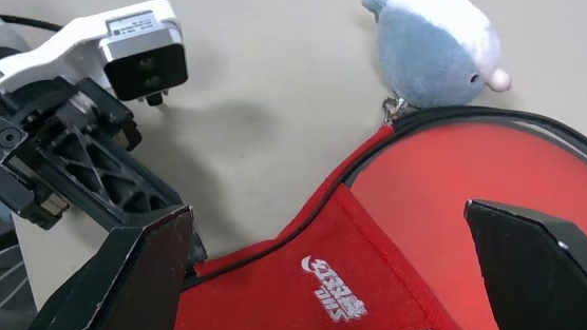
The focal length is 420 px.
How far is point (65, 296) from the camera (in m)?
0.063
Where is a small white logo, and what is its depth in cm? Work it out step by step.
Location: (335, 299)
Opposite edges: (302, 259), (355, 320)
Apparent size = √((355 − 302)² + (320 − 259)²) = 81 px
Actual size ≈ 3.6 cm
Depth = focal length × actual size / apparent size = 420 × 3.6 / 81 = 18.7 cm
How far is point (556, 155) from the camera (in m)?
0.232
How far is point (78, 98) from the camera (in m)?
0.160
